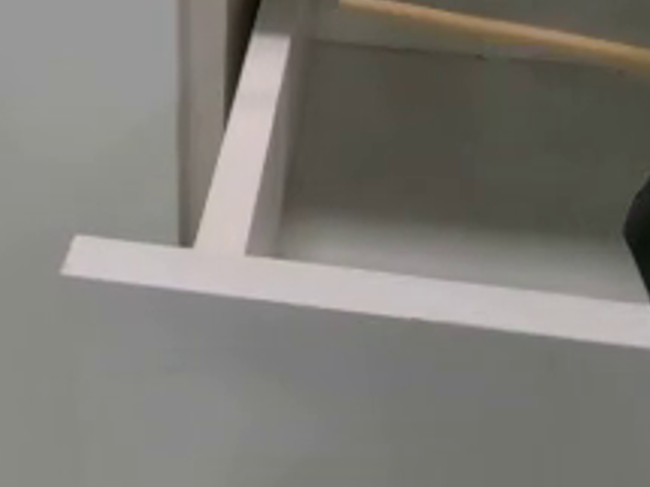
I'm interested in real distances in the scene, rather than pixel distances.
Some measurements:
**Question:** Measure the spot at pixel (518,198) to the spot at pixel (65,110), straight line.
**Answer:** ~270 millimeters

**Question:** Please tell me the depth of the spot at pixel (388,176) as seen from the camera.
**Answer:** ~601 millimeters

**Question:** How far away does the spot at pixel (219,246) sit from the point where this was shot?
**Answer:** ~347 millimeters

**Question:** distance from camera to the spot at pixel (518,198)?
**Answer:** ~599 millimeters

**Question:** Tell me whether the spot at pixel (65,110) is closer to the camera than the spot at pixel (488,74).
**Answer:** yep

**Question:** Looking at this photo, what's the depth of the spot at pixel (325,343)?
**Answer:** ~282 millimeters

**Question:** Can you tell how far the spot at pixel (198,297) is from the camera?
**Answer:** ~274 millimeters

